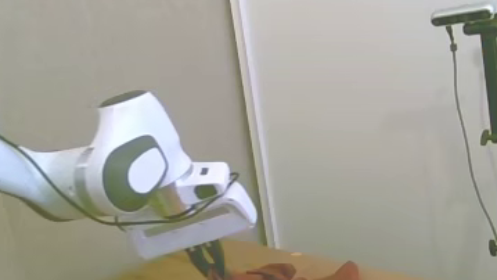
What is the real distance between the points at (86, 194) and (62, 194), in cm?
4.1
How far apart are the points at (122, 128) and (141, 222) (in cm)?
18.1
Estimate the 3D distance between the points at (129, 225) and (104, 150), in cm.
18.7
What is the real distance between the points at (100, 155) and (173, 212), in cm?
15.4
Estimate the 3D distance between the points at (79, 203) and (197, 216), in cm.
18.5
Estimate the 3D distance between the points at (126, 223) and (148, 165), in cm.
17.0
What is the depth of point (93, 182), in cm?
67.0
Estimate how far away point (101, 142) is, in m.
0.694
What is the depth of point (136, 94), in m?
0.734
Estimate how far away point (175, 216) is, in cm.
81.0
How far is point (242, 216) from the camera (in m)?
0.823
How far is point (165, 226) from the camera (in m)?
0.838
